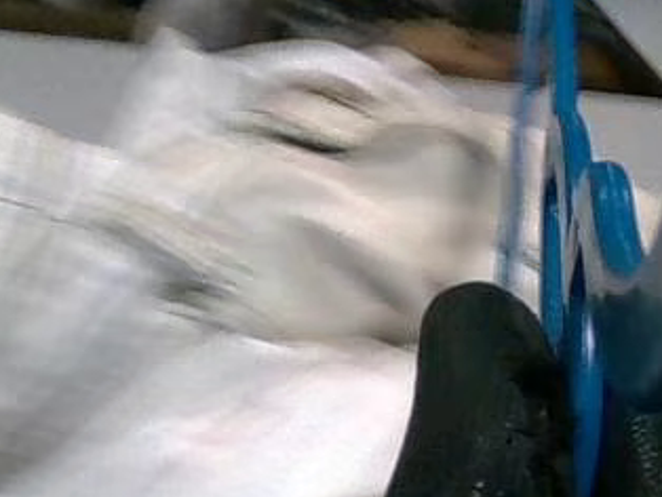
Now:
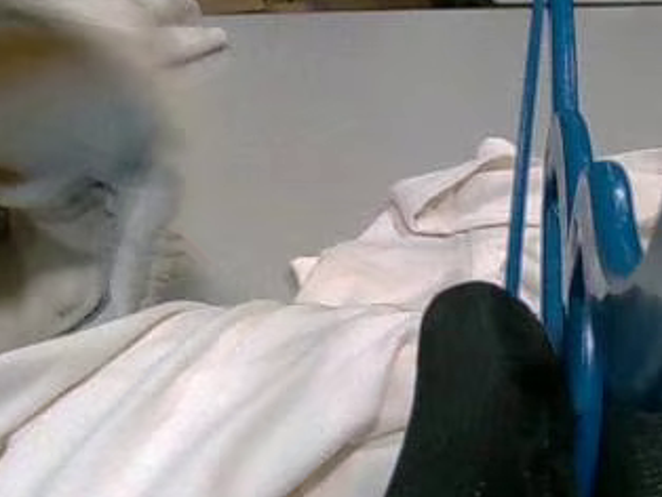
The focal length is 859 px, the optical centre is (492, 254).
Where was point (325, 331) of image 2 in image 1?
hidden
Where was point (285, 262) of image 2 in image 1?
hidden
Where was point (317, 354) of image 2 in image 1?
hidden
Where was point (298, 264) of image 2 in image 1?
hidden
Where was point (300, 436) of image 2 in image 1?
hidden
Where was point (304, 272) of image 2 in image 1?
hidden
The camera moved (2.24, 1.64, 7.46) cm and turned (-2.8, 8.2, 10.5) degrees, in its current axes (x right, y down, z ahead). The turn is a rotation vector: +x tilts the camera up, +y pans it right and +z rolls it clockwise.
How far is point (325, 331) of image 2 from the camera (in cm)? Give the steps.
Same point in image 1: hidden, so can't triangulate
Estimated depth ~ 19.5 cm
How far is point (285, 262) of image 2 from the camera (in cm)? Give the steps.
Same point in image 1: hidden, so can't triangulate
Estimated depth ~ 35.0 cm
